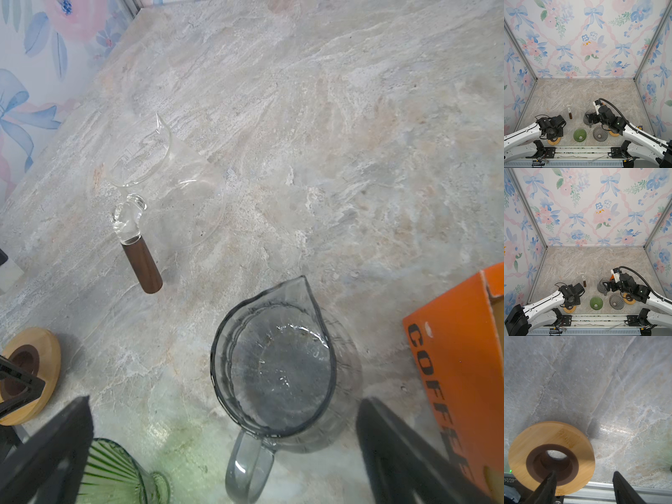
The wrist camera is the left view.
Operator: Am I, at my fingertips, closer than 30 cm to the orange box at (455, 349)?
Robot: Yes
